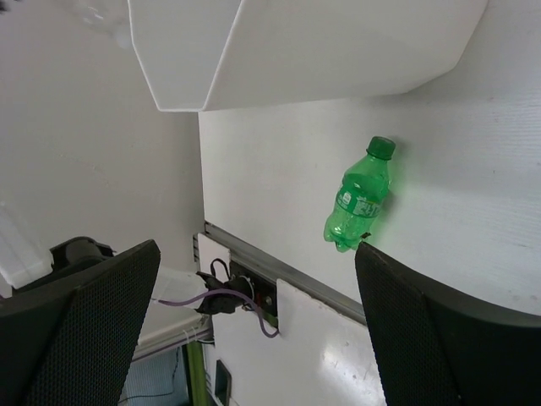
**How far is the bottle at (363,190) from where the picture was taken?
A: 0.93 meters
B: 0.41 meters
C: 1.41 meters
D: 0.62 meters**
B

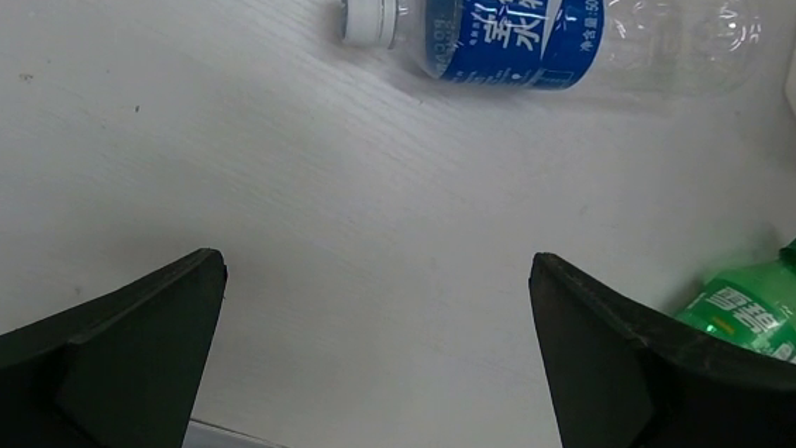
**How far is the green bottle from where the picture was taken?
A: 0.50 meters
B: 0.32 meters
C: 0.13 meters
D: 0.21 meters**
B

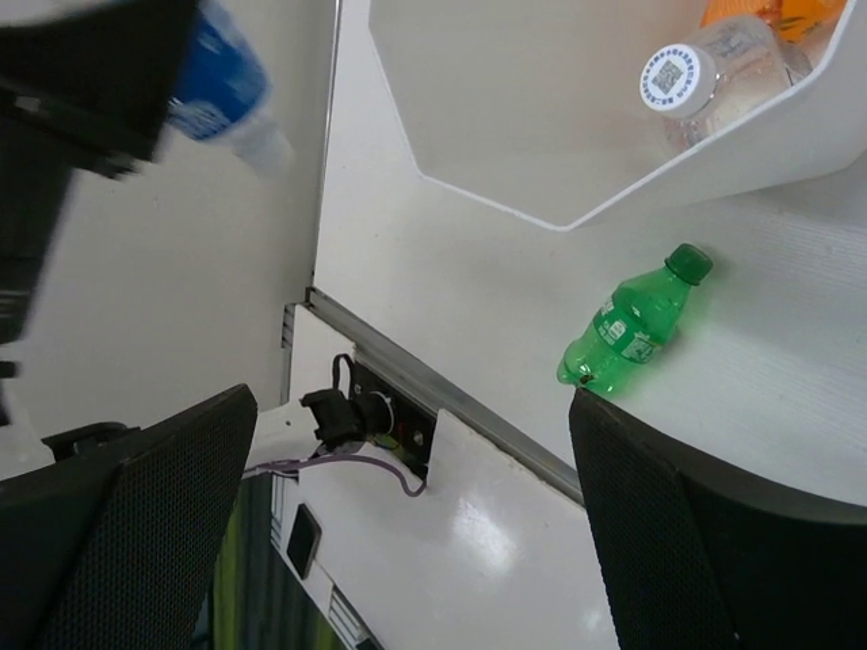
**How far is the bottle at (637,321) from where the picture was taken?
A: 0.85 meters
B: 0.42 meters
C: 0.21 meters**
B

